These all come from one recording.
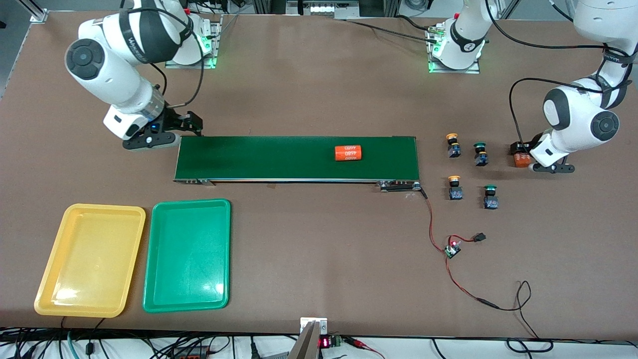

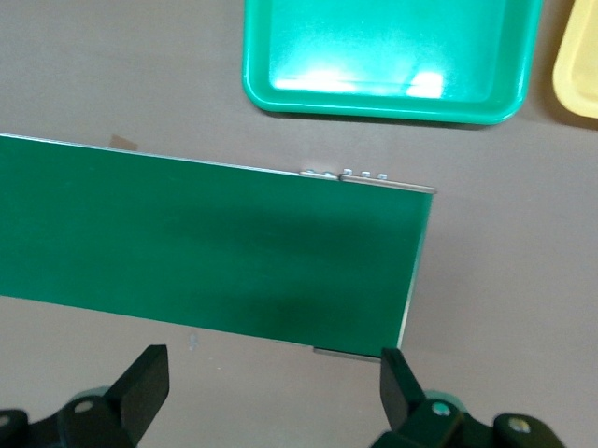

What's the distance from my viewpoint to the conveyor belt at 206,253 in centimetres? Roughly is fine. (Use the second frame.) It's 32 cm away.
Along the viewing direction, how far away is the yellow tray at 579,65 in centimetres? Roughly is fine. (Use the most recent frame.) Approximately 32 cm.
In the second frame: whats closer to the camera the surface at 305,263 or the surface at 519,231 The surface at 305,263 is in front.
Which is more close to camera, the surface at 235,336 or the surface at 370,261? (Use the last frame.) It's the surface at 370,261.
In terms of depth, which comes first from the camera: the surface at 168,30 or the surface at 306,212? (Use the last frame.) Looks like the surface at 306,212.
